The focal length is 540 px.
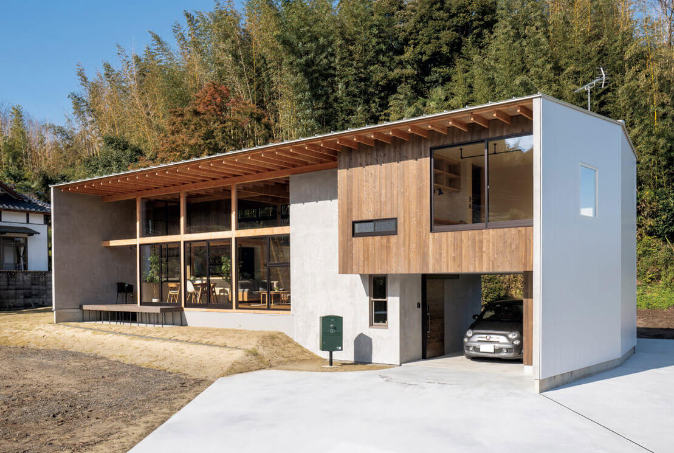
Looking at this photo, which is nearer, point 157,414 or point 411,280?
point 157,414

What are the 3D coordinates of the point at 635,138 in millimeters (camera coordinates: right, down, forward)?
(10351, -3057, 18609)

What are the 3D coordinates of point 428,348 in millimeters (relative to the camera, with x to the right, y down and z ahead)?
(2045, 2722, 11953)

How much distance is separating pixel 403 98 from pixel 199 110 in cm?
928

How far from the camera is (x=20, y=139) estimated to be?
136 ft

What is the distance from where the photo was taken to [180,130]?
82.8ft

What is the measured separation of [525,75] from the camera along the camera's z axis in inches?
714

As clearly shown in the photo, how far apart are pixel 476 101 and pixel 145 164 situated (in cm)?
1541

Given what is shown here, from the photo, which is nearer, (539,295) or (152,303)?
(539,295)

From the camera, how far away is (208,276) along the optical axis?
14.9 m

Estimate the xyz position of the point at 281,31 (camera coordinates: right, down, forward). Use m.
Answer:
(-2.26, -7.87, 21.72)

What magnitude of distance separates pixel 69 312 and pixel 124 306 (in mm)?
2190

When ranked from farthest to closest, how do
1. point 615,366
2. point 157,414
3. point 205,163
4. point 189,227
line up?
point 189,227, point 205,163, point 615,366, point 157,414

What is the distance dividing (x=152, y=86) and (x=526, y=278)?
24.7 m

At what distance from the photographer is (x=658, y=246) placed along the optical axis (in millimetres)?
19547

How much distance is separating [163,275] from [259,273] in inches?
151

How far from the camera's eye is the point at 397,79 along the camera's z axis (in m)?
25.8

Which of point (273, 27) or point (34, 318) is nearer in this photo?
point (34, 318)

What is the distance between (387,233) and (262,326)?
15.6 feet

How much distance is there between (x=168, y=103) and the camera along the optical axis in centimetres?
2688

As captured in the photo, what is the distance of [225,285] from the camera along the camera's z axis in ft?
48.0

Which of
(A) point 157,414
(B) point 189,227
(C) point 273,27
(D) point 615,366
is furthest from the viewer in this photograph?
(C) point 273,27

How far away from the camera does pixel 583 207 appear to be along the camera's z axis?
9.56m
